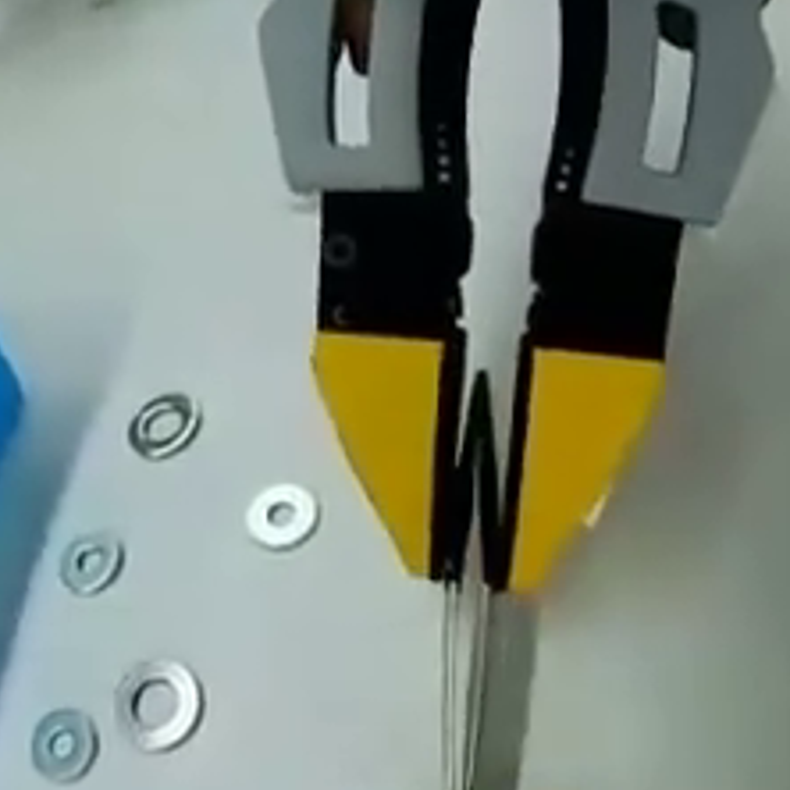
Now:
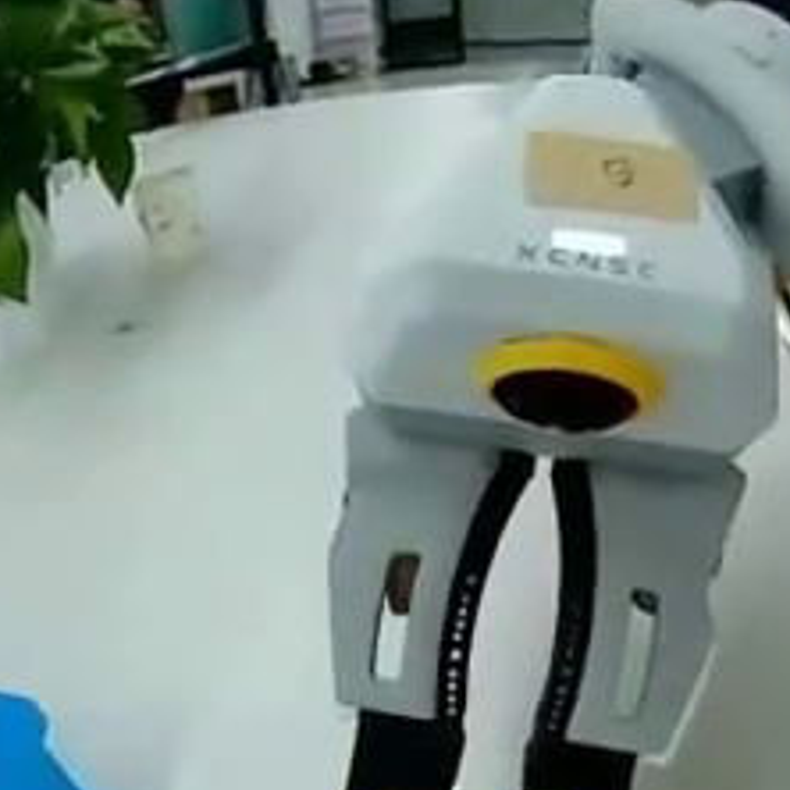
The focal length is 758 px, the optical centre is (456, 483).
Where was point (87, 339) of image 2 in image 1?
[60, 22]
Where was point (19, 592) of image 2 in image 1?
out of view
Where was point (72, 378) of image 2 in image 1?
[44, 48]
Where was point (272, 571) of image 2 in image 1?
[254, 154]
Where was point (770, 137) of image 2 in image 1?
out of view
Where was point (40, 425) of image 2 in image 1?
[8, 89]
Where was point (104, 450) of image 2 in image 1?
[75, 92]
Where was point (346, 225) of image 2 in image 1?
out of view
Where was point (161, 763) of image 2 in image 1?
[113, 340]
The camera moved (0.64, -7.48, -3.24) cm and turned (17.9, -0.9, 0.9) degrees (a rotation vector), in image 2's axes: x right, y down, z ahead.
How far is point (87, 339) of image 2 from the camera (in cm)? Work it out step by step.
Same point in image 1: (60, 22)
Lens distortion: too large to triangulate
Estimated depth ≈ 55.1 cm
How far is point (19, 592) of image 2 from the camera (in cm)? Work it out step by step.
Same point in image 1: out of view, so can't triangulate
Estimated depth ≈ 31.8 cm
